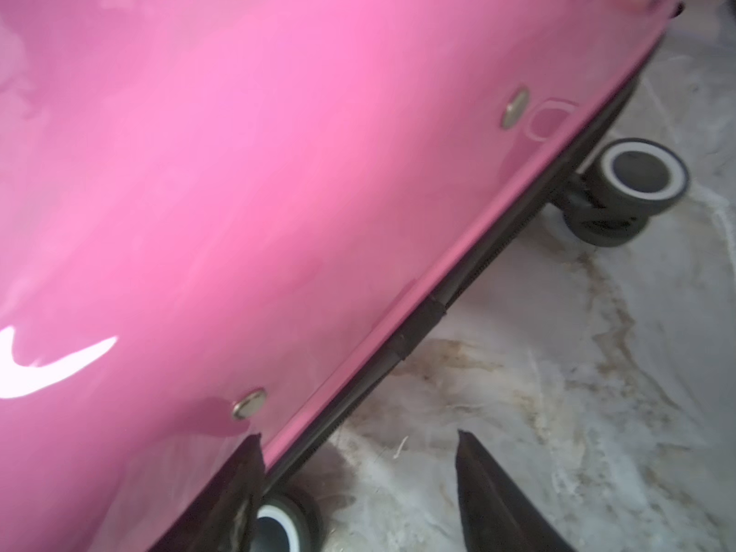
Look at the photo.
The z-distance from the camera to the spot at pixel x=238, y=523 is 7.7cm.
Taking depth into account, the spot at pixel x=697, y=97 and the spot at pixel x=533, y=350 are 24.4cm apart.
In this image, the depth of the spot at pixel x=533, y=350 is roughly 23.4cm.
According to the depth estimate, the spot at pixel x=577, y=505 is 20.4cm from the camera.
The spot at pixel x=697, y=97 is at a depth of 26.4cm.
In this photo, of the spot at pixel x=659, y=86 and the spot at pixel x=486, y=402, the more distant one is the spot at pixel x=659, y=86.
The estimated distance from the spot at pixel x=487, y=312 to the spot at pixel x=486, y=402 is 6.3cm.
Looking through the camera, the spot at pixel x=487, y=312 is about 24.8cm away.
